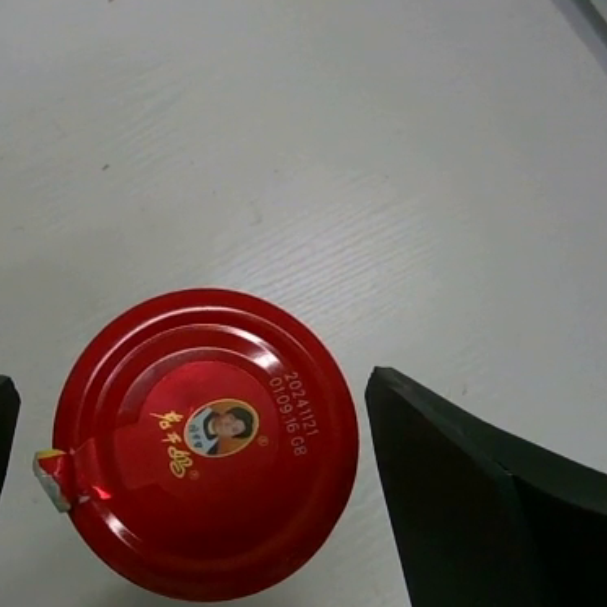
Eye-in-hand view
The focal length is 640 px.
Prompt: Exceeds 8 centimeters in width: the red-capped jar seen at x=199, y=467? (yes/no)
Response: No

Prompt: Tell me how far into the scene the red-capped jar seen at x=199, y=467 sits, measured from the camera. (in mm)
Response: 134 millimeters

